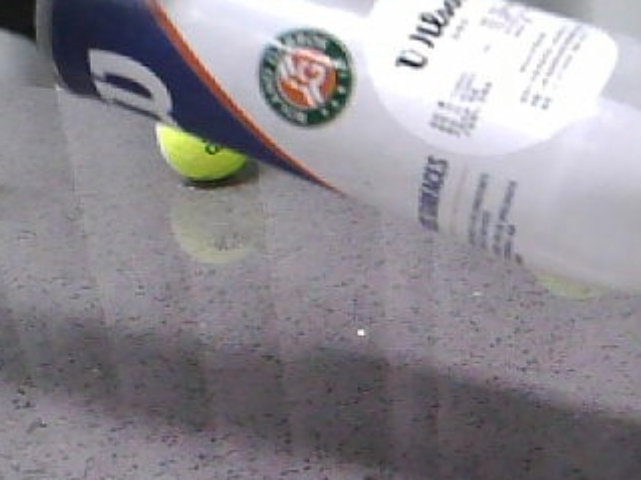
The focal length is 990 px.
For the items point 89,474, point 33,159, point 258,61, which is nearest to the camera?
point 258,61

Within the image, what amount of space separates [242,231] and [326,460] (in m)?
0.247

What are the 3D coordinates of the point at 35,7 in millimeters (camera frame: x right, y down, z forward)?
(-94, -76, 334)

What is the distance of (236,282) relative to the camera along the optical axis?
575 millimetres

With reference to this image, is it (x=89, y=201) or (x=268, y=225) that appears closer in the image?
(x=268, y=225)

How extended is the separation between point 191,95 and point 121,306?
0.259 m

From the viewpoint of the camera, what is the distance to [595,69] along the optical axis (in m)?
0.283

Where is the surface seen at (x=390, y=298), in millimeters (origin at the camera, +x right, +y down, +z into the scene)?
(39, 32, 546)

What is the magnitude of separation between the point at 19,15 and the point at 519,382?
10.63 inches

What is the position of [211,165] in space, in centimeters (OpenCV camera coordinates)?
(-7.5, -5.1, 69.1)

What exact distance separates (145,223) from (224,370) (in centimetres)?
19.7

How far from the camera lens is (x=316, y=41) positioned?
0.301 metres

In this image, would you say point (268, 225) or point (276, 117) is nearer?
point (276, 117)

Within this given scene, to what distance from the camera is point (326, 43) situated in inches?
11.80

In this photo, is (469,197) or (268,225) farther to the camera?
(268,225)

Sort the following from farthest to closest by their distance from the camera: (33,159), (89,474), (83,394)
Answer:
(33,159), (83,394), (89,474)

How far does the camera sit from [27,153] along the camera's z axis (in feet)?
2.609

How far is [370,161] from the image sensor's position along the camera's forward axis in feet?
0.993

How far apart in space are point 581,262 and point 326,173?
0.274 ft

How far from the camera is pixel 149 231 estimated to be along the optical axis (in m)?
0.646

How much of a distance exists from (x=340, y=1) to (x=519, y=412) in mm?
219

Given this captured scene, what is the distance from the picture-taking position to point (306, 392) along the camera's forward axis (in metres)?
0.467

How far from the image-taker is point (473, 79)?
28.7 centimetres
